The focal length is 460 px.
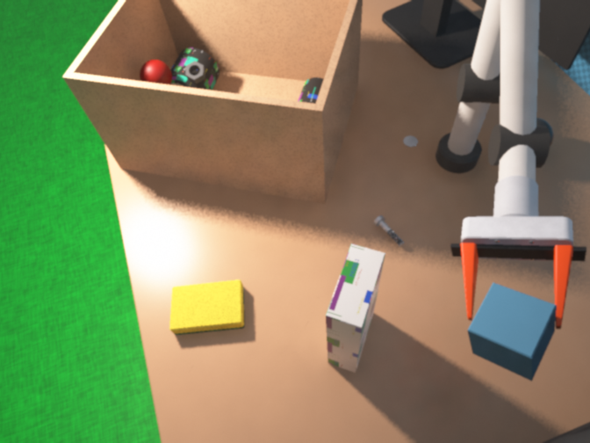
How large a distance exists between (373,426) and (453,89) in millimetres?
647

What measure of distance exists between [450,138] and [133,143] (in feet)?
1.773

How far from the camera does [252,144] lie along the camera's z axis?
0.705m

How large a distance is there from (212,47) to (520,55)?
0.602m

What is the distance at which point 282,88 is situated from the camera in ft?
3.111

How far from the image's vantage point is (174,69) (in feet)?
2.849

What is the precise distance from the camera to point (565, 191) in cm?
77.2

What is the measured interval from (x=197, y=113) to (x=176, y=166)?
16.5 centimetres

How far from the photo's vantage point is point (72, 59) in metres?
2.351

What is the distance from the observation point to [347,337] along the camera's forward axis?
524 millimetres

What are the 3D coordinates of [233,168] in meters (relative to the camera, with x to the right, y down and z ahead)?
(-0.103, -0.089, 0.773)

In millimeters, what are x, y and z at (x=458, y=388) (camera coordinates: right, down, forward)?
(219, 223, 622)

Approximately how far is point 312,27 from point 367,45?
20.6 cm

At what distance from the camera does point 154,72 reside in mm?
801

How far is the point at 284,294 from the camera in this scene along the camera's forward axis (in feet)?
2.331

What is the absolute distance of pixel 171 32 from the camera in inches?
36.78

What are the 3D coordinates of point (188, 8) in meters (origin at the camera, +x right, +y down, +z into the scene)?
(-0.204, -0.407, 0.875)

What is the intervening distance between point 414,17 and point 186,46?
504 millimetres
